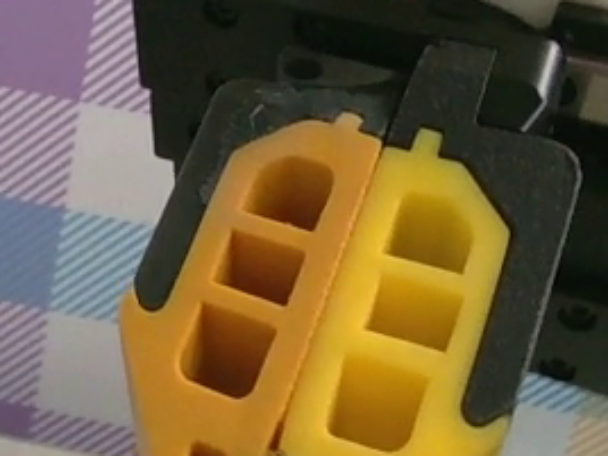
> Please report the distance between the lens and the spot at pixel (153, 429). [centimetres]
10.8 cm.
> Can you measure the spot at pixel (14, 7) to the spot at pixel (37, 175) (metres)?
0.133 m.
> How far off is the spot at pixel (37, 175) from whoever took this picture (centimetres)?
70.0 cm.
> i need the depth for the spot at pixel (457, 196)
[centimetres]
11.9 cm.
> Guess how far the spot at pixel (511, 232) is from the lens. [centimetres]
11.7 cm.
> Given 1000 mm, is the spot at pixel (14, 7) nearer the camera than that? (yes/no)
Yes.
